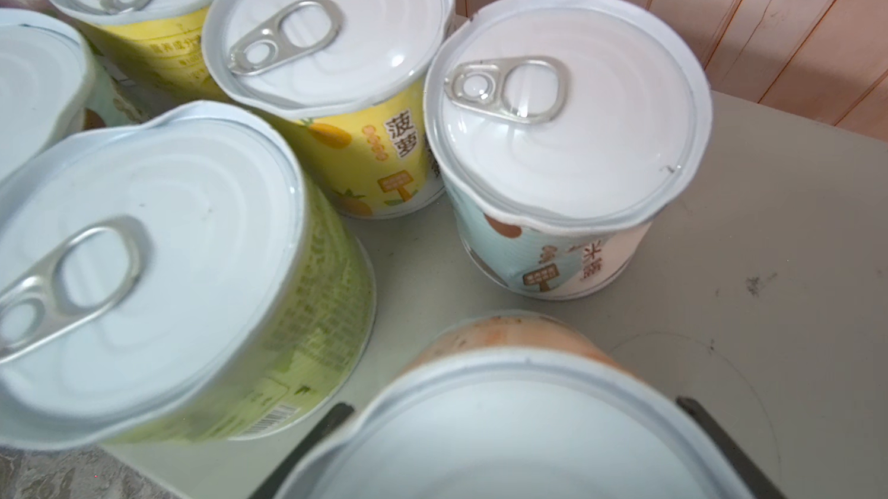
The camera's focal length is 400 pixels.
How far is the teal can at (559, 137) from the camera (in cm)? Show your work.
Actual size ≈ 7.2 cm
Edges: (442, 48), (659, 213)
Apparent size = √((659 - 442)² + (213 - 48)²) = 273 px
Depth = focal length × actual size / apparent size = 400 × 7.2 / 273 = 10.5 cm
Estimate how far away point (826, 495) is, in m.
0.12
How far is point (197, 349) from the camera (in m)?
0.08
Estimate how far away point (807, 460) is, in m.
0.12
